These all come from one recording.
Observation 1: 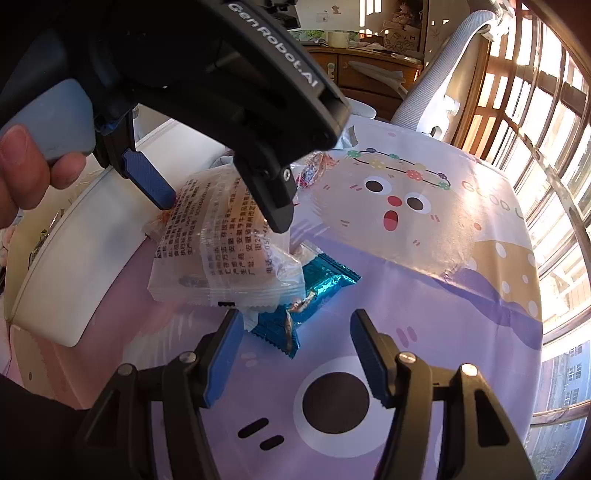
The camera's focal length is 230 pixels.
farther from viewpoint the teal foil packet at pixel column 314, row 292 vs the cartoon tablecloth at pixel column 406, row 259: The cartoon tablecloth
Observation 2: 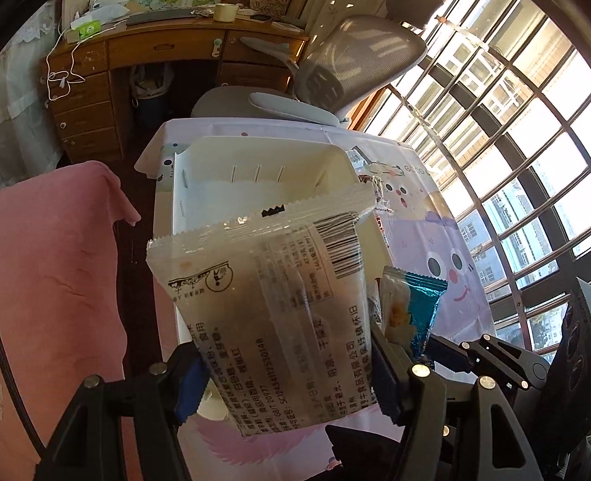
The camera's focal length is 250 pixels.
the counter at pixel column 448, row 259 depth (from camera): 47 cm
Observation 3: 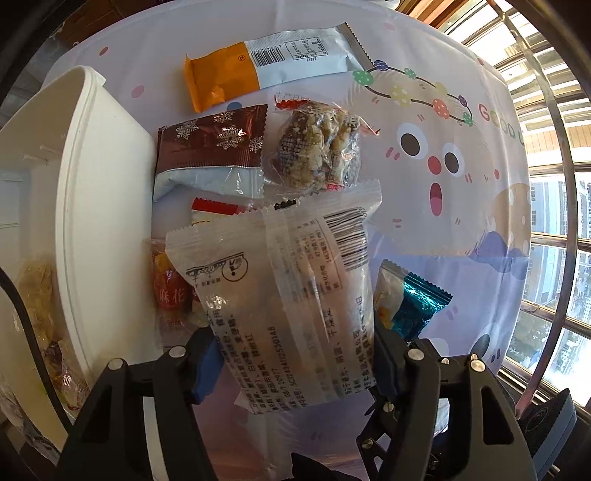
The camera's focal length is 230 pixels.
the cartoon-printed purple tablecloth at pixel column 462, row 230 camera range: 15 cm
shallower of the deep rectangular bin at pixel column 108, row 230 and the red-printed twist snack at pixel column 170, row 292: The deep rectangular bin
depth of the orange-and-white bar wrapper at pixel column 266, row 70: 11 cm
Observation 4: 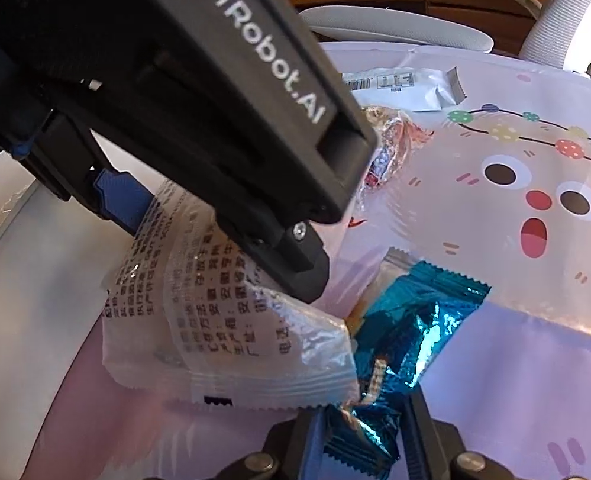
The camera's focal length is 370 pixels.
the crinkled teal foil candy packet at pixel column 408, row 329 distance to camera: 10 cm
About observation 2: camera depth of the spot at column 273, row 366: 8 cm
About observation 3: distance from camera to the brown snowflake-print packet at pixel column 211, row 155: 11 cm
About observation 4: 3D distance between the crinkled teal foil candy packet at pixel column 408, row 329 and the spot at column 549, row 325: 7 cm
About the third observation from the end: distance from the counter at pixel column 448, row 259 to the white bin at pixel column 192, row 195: 52 cm
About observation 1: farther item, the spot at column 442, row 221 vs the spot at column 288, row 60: The spot at column 442, row 221
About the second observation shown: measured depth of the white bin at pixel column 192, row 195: 34 cm
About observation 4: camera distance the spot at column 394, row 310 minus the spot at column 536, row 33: -19 cm
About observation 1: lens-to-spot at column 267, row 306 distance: 12 cm
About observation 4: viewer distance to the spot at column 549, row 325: 12 cm
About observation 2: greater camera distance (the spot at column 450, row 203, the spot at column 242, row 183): The spot at column 450, row 203
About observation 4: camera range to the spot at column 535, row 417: 10 cm
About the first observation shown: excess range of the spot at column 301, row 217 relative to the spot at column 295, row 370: 7 cm
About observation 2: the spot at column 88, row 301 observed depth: 35 cm
